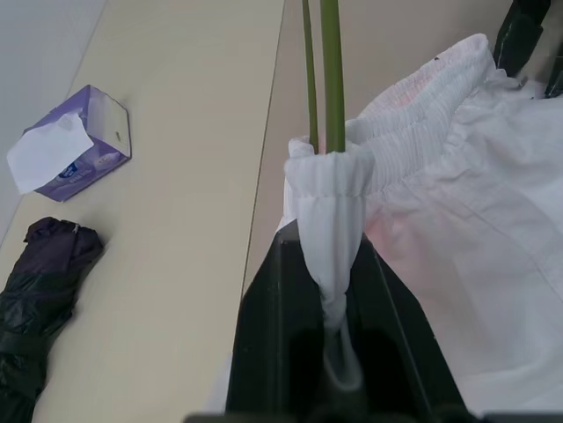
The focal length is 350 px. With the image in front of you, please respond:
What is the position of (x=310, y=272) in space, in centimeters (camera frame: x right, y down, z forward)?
(0.5, 1.1, 6.5)

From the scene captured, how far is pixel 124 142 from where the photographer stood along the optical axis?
0.42 meters

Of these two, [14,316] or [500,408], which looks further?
[14,316]

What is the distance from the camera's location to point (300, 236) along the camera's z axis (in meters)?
0.07

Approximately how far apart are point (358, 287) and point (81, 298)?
377 mm

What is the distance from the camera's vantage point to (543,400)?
0.520 feet

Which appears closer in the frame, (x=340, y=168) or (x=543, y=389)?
(x=340, y=168)

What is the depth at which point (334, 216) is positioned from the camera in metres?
0.06

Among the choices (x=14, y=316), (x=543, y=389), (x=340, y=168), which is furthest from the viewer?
(x=14, y=316)

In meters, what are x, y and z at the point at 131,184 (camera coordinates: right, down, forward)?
(-0.171, -0.032, 0.397)

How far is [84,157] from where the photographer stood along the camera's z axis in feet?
1.27

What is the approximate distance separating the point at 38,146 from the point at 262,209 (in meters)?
0.29

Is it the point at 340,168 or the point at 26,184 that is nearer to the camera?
the point at 340,168

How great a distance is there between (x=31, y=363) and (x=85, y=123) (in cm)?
24.8

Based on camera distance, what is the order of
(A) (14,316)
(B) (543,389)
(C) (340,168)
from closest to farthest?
(C) (340,168) < (B) (543,389) < (A) (14,316)

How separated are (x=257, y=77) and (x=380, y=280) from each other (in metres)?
0.35

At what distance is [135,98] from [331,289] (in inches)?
19.11

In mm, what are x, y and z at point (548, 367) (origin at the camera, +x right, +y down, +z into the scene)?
(126, 73, 160)

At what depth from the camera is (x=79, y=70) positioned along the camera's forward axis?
57.6 centimetres

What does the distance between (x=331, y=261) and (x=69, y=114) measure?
437mm

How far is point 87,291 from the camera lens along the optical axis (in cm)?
35.8

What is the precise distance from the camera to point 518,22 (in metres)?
0.21

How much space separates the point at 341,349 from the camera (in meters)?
0.06
